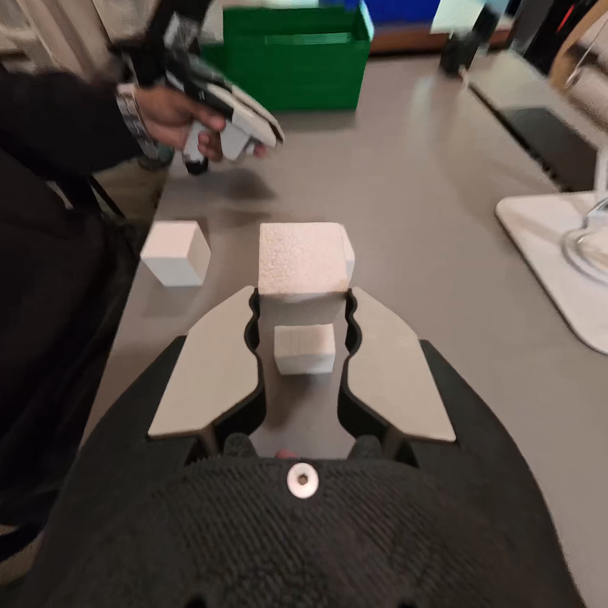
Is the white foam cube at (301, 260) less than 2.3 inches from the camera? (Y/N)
N
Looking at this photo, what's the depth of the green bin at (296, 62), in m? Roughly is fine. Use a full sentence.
The distance from the camera to the green bin at (296, 62) is 0.43 metres.
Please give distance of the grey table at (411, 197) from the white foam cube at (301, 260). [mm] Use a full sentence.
The estimated distance from the white foam cube at (301, 260) to the grey table at (411, 197) is 302 millimetres.
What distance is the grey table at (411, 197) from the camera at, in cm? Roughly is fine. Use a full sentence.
From where the picture was taken, the grey table at (411, 197) is about 37 centimetres away.
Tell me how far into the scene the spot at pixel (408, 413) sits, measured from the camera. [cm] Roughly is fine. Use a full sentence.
The spot at pixel (408, 413) lies at roughly 7 centimetres from the camera.
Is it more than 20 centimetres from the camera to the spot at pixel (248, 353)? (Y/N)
N
